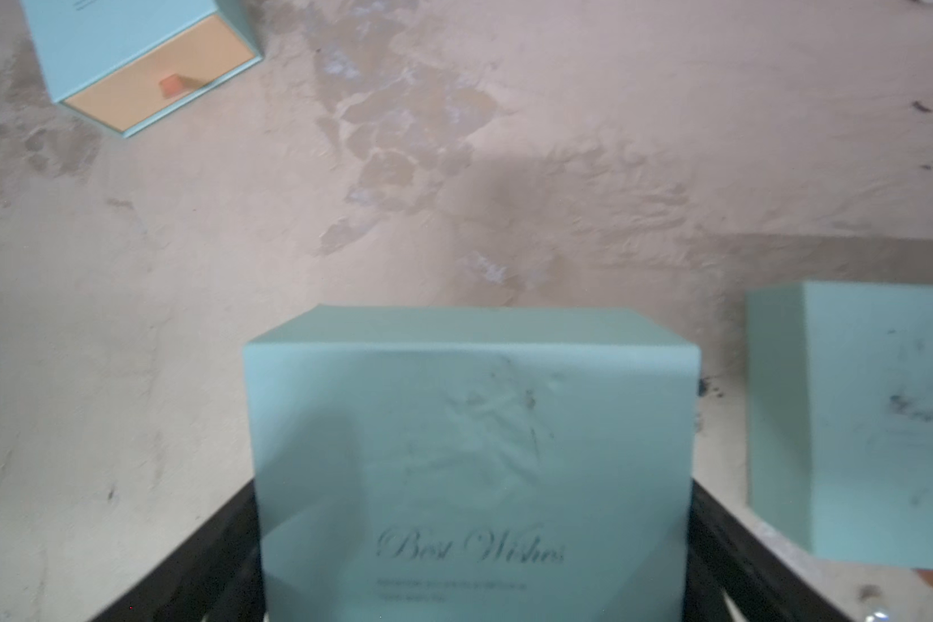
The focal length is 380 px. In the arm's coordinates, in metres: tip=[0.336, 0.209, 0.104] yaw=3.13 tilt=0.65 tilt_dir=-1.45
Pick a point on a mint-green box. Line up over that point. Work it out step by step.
Mint-green box: pixel (882, 368)
Going straight down, the gripper lands at: (487, 428)
Error right in the image ~ 0.149 m
Error up in the image ~ 0.028 m
Image right, in the arm's axes = (cos(yaw), sin(yaw)) = (cos(3.13), sin(3.13)) = (-1.000, 0.012)
Image up, in the arm's axes = (-sin(yaw), cos(yaw)) = (-0.012, -1.000)
Move = error right * image right + error up * image up = 0.149 * (-1.000, 0.012) + 0.028 * (-0.012, -1.000) = (-0.149, -0.026) m
New position = tip + move = (0.336, 0.209) + (-0.149, -0.026) = (0.187, 0.183) m
Length of the move = sqrt((-0.149)**2 + (-0.026)**2) = 0.151 m
Already lined up (within 0.02 m)? 0.151 >= 0.02, so no
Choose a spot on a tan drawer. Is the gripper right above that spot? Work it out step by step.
Tan drawer: pixel (206, 50)
Going straight down, the gripper lands at: (487, 428)
Error right in the image ~ -0.146 m
Error up in the image ~ 0.179 m
Image right, in the arm's axes = (cos(yaw), sin(yaw)) = (cos(3.13), sin(3.13)) = (-1.000, 0.012)
Image up, in the arm's axes = (-sin(yaw), cos(yaw)) = (-0.012, -1.000)
Move = error right * image right + error up * image up = -0.146 * (-1.000, 0.012) + 0.179 * (-0.012, -1.000) = (0.144, -0.181) m
New position = tip + move = (0.336, 0.209) + (0.144, -0.181) = (0.480, 0.028) m
Length of the move = sqrt(0.144**2 + (-0.181)**2) = 0.231 m
Lined up (within 0.02 m)? 0.231 >= 0.02, so no
